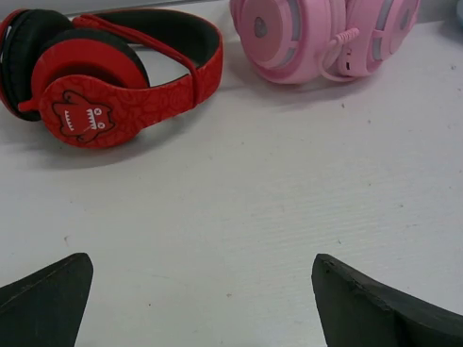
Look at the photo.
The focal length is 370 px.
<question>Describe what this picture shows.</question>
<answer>A red and black pair of headphones and a pink pair sit at the back of a speckled white surface, with two dark gripper fingers at the bottom edge.</answer>
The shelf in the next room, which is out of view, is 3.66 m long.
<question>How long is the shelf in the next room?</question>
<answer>The shelf in the next room is 3.66 m long.</answer>
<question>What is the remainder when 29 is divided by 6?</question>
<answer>The remainder is 5.</answer>
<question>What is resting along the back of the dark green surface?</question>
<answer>The surface is white rather than dark green, and headphones are resting along its back.</answer>
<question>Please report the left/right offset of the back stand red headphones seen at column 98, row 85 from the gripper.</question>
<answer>Left by 2.8 in</answer>
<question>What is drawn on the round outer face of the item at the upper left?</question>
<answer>A cartoon creature with a toothy face</answer>
